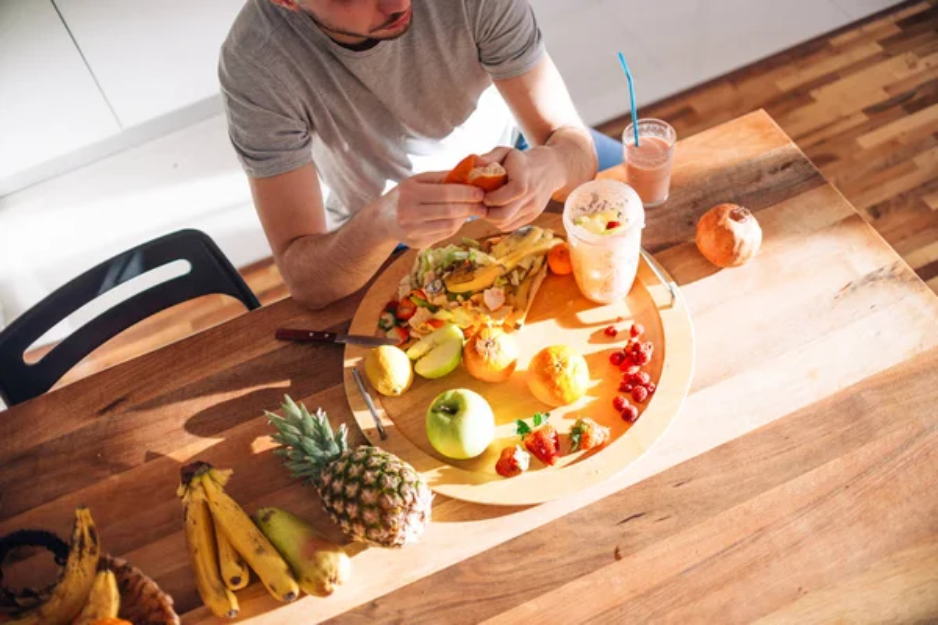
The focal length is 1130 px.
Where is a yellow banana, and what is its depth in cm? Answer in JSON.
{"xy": [205, 553], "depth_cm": 131.8}
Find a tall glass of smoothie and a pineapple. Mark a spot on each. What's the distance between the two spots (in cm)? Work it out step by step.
Tall glass of smoothie: pixel (604, 238), depth ≈ 137.9 cm
Pineapple: pixel (354, 478), depth ≈ 128.9 cm
Difference in the image plane ≈ 40.8 cm
Depth difference = 137.9 - 128.9 = 9.0 cm
Straight-line distance = sqrt(difference in the image plane^2 + depth difference^2) = sqrt(40.8^2 + 9.0^2) = 41.8 cm
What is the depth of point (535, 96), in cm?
159.4
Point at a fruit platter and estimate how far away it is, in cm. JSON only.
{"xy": [516, 371], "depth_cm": 143.0}
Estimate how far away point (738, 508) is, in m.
1.301
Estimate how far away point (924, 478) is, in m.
1.293
